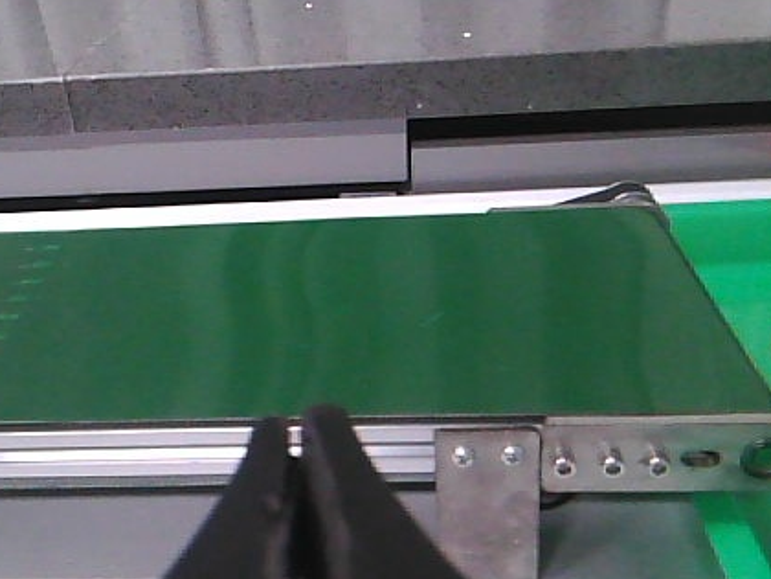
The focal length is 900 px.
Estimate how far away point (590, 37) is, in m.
0.581
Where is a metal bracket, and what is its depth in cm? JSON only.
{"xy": [491, 465], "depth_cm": 29.7}
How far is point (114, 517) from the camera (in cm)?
36.6
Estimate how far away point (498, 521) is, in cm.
30.7
